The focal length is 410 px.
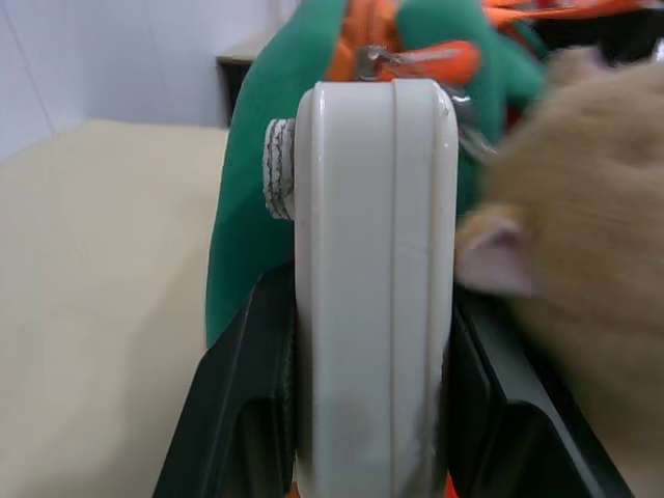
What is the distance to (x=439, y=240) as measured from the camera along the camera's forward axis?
0.219 ft

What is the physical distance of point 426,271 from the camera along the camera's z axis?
0.218 ft

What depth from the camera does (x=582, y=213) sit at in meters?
0.063

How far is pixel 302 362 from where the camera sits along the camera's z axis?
69mm

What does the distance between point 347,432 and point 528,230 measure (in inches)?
1.83

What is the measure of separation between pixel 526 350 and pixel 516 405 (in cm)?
1.1

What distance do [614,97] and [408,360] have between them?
0.057 meters

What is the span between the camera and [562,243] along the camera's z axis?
0.208 feet

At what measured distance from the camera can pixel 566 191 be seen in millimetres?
66

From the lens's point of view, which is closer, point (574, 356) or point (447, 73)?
point (574, 356)

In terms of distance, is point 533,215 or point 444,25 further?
point 444,25

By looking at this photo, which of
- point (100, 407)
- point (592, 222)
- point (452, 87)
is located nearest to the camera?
point (592, 222)

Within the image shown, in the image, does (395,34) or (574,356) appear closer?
(574,356)

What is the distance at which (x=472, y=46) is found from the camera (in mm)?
108

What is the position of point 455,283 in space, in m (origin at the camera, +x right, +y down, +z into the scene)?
(0.023, 0.006, 0.075)

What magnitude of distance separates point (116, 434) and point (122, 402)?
0.022 meters

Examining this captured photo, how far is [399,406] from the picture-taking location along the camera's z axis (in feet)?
0.221

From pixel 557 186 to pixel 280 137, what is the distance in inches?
1.97

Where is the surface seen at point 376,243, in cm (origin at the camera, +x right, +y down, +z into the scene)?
(0.7, -0.1, 6.7)

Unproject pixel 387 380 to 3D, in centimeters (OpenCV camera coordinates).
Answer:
(0.9, 2.1, 6.7)

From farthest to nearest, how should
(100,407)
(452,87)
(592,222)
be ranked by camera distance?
(100,407)
(452,87)
(592,222)

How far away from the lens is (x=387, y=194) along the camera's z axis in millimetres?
67
